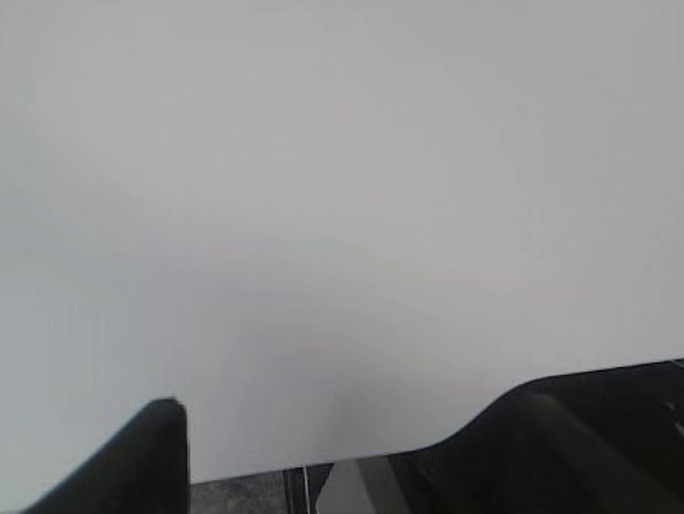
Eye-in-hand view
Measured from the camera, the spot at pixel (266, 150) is 13 in away.
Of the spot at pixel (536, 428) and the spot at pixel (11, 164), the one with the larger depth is the spot at pixel (11, 164).
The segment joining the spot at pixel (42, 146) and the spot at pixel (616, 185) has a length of 10 in.
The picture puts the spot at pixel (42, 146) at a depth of 13 in.
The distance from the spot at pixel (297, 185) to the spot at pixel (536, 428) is 9 in.
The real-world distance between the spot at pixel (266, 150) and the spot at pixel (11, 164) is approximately 4 in.
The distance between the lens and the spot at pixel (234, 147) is 13 in.
